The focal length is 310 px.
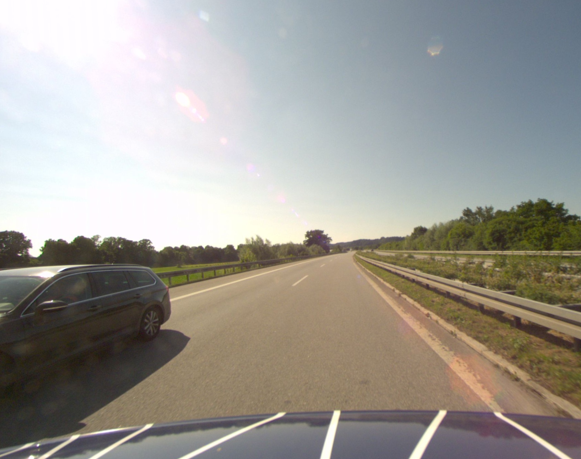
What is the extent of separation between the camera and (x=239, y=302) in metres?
11.0

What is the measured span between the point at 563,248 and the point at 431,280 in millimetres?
21758

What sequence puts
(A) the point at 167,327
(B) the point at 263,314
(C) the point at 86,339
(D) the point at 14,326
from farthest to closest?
(B) the point at 263,314 → (A) the point at 167,327 → (C) the point at 86,339 → (D) the point at 14,326

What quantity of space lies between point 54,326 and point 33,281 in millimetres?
1288

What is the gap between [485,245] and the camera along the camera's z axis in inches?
1424

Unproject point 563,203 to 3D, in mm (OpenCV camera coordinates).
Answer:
(59943, -5977, 60771)

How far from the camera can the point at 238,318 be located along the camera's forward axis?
327 inches

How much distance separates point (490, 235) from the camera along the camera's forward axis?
113 feet

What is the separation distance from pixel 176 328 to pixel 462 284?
6.61 m

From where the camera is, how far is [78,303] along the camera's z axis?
5066 millimetres

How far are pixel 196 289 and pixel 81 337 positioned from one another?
11450 millimetres

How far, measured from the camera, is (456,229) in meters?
49.1

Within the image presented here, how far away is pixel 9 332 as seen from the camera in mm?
3841

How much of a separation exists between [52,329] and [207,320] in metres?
4.31

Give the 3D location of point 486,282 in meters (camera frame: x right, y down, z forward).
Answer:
(4.57, 1.22, 6.56)

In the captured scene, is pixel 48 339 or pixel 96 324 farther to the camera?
pixel 96 324

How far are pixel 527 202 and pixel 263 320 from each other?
79671 mm

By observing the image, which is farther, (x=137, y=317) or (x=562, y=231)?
(x=562, y=231)

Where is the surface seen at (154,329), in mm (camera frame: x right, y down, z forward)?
(-2453, 1891, 6151)

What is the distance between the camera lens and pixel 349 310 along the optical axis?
829 centimetres

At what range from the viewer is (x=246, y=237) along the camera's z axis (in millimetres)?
59624

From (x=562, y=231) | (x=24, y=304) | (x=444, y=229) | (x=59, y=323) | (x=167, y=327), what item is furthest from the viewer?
(x=444, y=229)

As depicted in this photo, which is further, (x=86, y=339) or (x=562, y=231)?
(x=562, y=231)
